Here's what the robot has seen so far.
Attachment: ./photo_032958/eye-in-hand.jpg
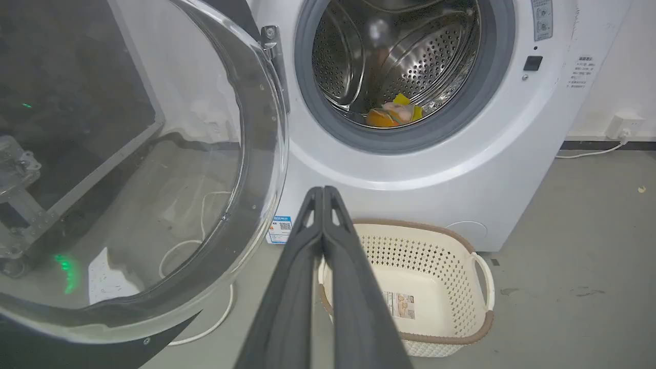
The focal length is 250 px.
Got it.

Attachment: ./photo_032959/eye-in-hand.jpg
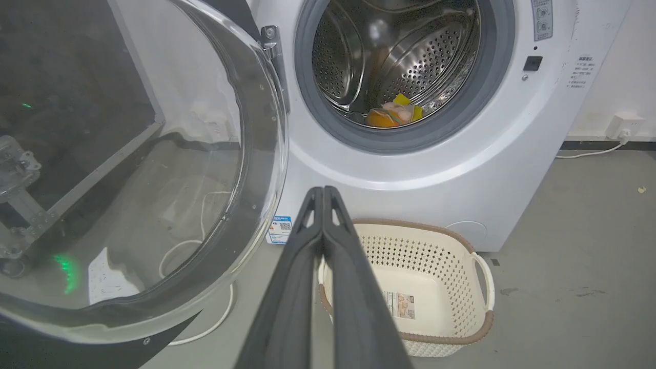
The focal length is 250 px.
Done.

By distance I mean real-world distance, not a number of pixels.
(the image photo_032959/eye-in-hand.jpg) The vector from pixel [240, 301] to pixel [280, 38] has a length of 0.585 m.
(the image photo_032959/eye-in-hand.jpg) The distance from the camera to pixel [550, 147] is 0.443 m.
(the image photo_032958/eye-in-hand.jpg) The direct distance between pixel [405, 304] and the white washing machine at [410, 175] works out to 0.302 m.
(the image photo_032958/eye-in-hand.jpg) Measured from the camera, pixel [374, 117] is 0.696 m away.
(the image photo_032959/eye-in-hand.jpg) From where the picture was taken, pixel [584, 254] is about 0.643 m away.
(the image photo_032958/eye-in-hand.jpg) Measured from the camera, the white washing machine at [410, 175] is 0.532 m away.
